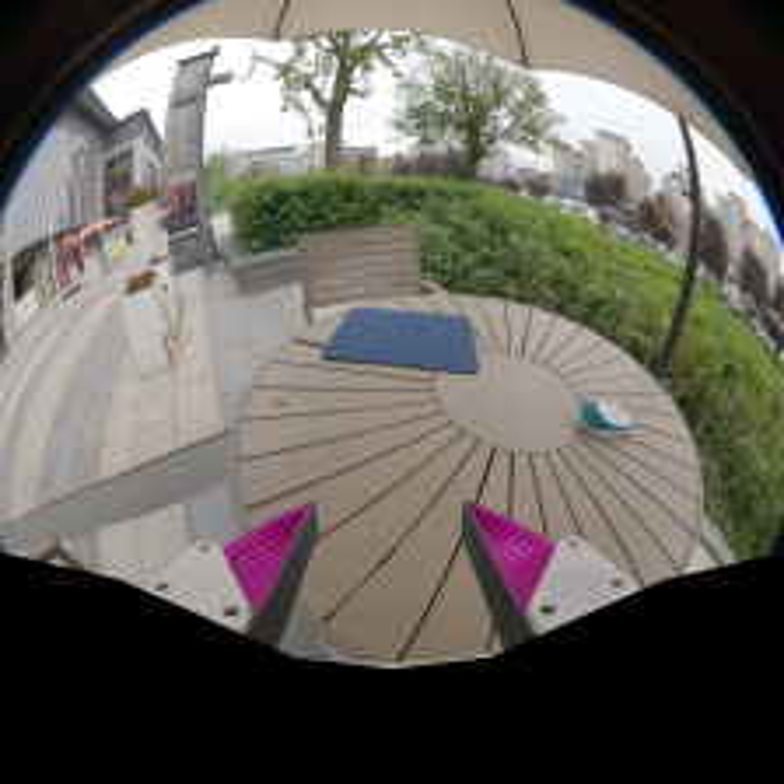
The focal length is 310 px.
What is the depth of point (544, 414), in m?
0.403
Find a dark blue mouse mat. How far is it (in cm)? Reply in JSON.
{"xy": [404, 341], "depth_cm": 54.2}
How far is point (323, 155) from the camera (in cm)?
373.0
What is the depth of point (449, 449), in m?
0.352
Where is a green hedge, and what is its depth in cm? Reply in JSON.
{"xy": [596, 264], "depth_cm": 166.4}
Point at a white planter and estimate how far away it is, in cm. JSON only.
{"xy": [152, 323], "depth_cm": 154.2}
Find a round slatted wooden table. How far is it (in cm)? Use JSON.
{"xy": [421, 456], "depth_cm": 34.4}
